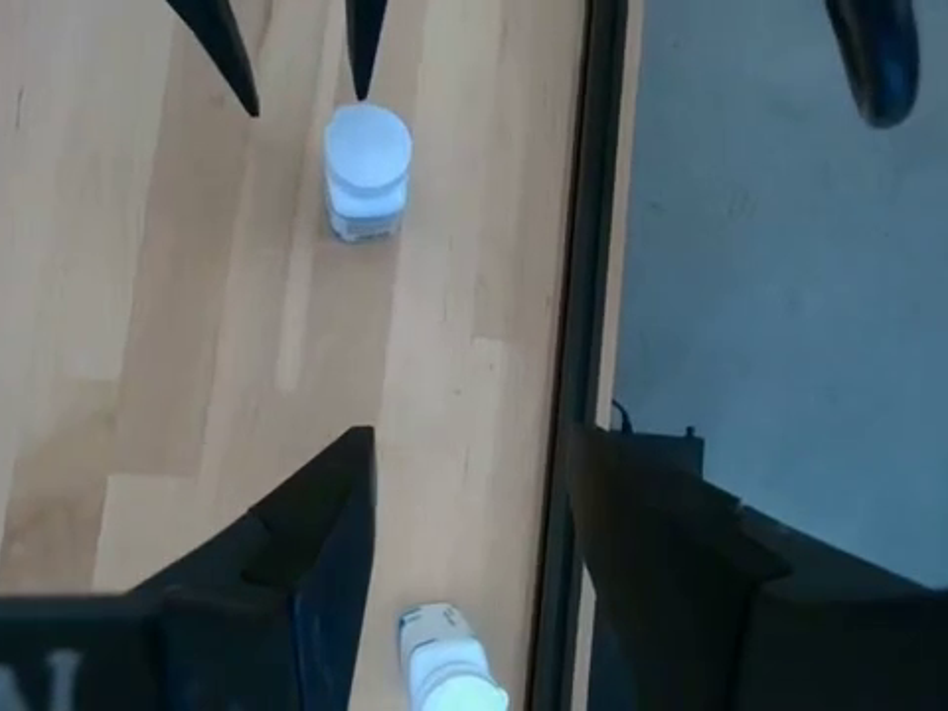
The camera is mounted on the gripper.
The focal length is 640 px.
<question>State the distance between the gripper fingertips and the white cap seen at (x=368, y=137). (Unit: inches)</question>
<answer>8 inches</answer>
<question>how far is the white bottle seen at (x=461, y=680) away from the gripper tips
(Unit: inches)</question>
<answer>8 inches</answer>
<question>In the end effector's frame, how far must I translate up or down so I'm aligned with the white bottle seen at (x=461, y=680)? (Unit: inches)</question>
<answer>down by 7 inches</answer>
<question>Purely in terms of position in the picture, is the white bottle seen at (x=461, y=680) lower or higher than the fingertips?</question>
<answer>lower</answer>
